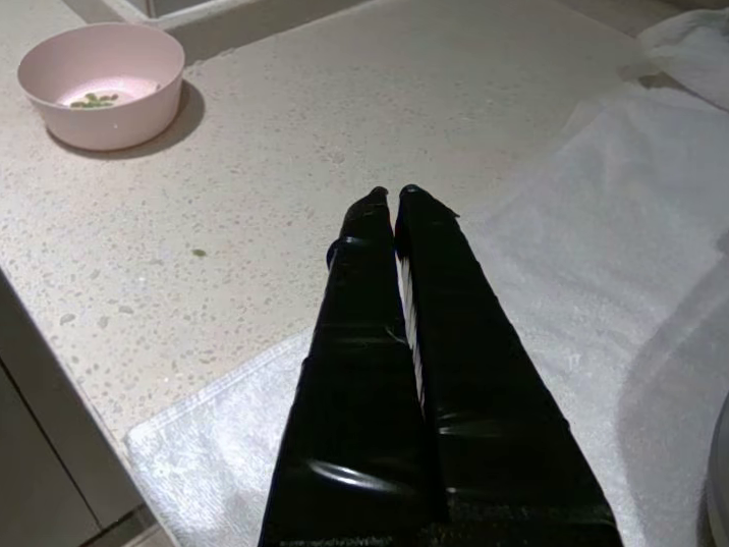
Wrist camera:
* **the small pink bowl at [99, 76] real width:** 5in
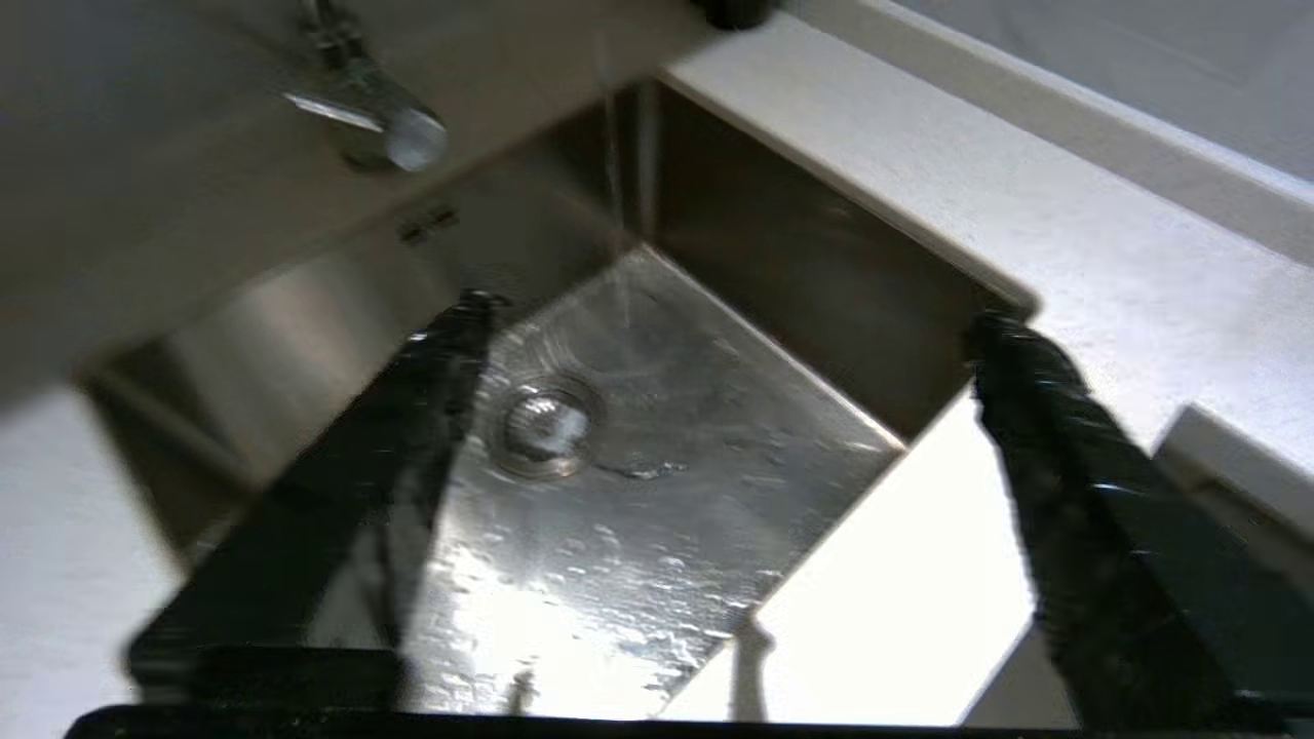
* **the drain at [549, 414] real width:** 4in
